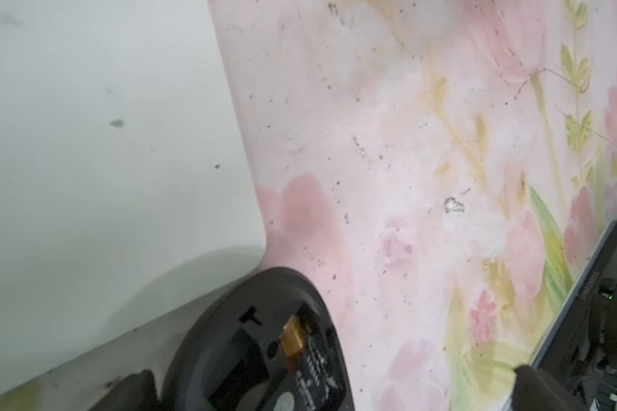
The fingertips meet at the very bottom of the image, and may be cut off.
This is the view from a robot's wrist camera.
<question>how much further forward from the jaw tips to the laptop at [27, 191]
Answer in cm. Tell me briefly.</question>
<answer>1.6 cm from the fingertips.</answer>
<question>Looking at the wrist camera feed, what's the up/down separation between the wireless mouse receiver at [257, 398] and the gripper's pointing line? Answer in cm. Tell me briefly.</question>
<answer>Should be 0.6 cm down.</answer>
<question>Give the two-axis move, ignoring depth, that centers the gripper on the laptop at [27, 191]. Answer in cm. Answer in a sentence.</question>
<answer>Jog 7.2 cm left and 4.5 cm up.</answer>
